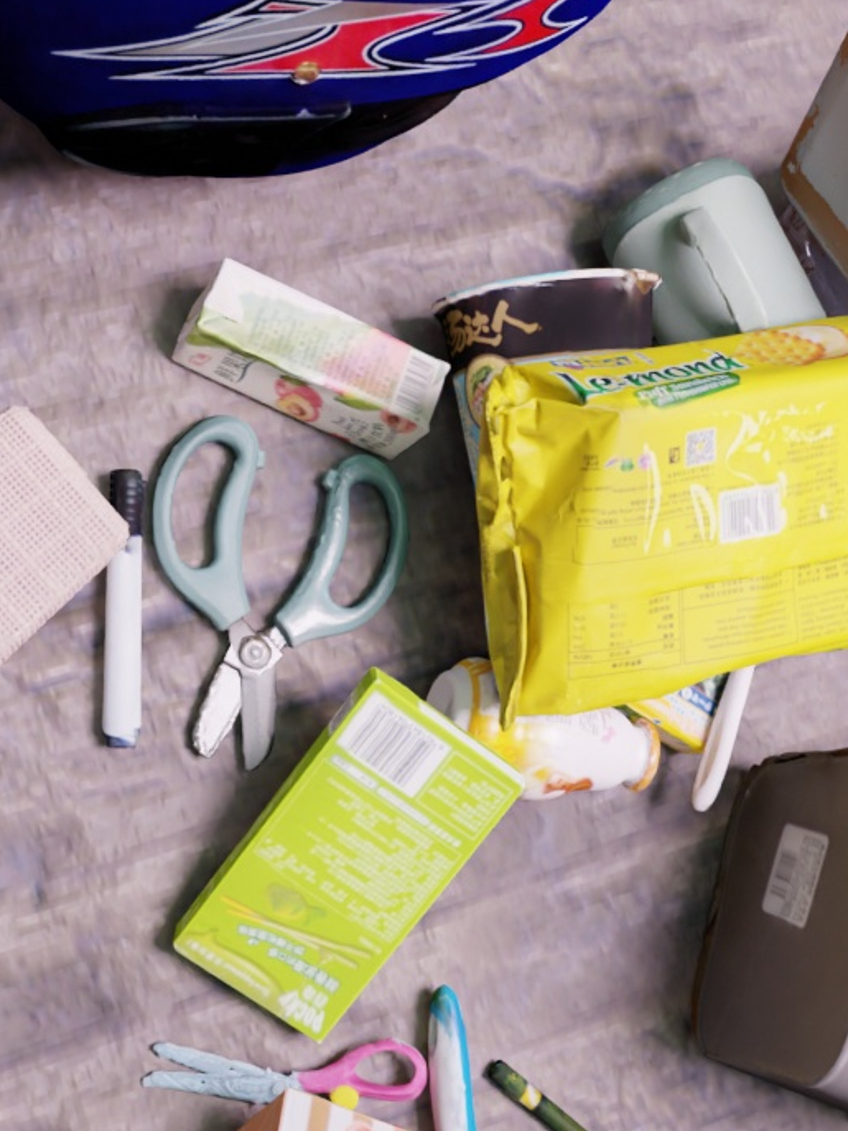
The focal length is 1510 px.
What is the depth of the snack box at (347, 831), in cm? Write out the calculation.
Edges: (453, 722), (243, 996)
Actual size ~ 15.6 cm
Apparent size = sqrt((453 - 243)**2 + (996 - 722)**2) = 345 px
Depth = focal length * actual size / apparent size = 1510 * 15.6 / 345 = 68.3 cm
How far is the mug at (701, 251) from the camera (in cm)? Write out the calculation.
Edges: (671, 174), (749, 332)
Actual size ~ 8.8 cm
Apparent size = sqrt((749 - 671)**2 + (332 - 174)**2) = 176 px
Depth = focal length * actual size / apparent size = 1510 * 8.8 / 176 = 75.5 cm
